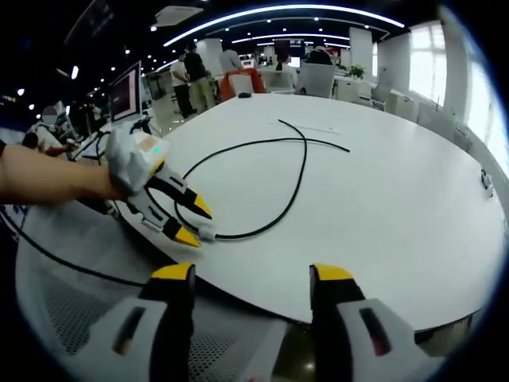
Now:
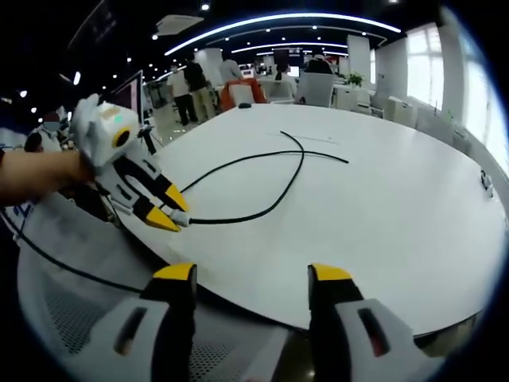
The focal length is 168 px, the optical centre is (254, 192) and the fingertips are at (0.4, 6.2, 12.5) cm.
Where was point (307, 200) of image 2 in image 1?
[309, 190]
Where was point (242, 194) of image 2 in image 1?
[242, 181]
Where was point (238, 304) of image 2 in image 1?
[240, 297]
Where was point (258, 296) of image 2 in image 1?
[260, 291]
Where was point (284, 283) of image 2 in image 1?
[286, 278]
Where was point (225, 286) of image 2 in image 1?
[228, 280]
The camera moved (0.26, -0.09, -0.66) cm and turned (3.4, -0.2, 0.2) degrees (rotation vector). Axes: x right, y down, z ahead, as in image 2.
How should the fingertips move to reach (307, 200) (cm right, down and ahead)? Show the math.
Match in image 1: (309, 190)
Lens distortion: small
Without the rotation = (309, 190) rotated by (-3.4, 0.2, -0.2) degrees = (310, 200)
Parallax in x = 310 - 307 = 3 px, too small to triangulate
Estimated depth ~ 34.3 cm
Right of the camera ~ 11.2 cm
Down from the camera ~ 1.9 cm
From the fingertips = (right, down, depth) - fingertips = (11.2, 1.9, 34.3) - (0.4, 6.2, 12.5) = (10.8, -4.3, 21.8) cm
Between the fingers? no
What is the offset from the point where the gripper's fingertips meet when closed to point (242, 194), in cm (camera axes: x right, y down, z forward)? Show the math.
Match in image 1: (242, 181)
Lens distortion: small
Without the rotation = (242, 181) rotated by (-3.4, 0.2, -0.2) degrees = (243, 191)
Parallax in y = 191 - 194 = -3 px, too small to triangulate
Estimated depth ~ 38.2 cm
Right of the camera = (x - centre x) * depth / focal length = (242 - 254) * 38.2 / 168 = -2.7 cm
Down from the camera = (y - centre y) * depth / focal length = (194 - 192) * 38.2 / 168 = 0.5 cm
From the fingertips = (right, down, depth) - fingertips = (-2.7, 0.5, 38.2) - (0.4, 6.2, 12.5) = (-3.1, -5.7, 25.7) cm
Between the fingers? no
